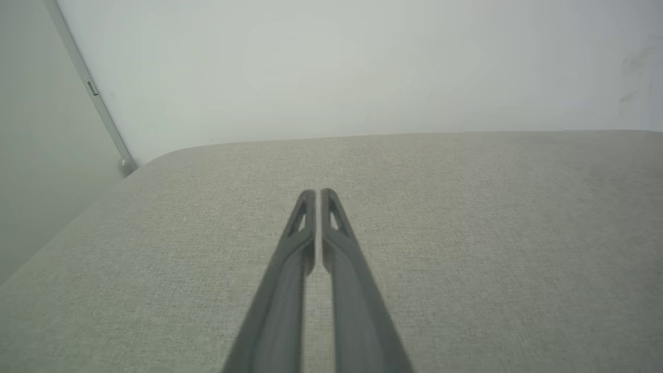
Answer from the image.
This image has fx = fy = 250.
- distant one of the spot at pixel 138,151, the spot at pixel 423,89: The spot at pixel 138,151
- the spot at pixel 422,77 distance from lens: 61 centimetres
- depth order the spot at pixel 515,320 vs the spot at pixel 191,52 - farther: The spot at pixel 191,52
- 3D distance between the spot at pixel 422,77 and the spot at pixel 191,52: 56 centimetres
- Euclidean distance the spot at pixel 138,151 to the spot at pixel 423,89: 86 centimetres
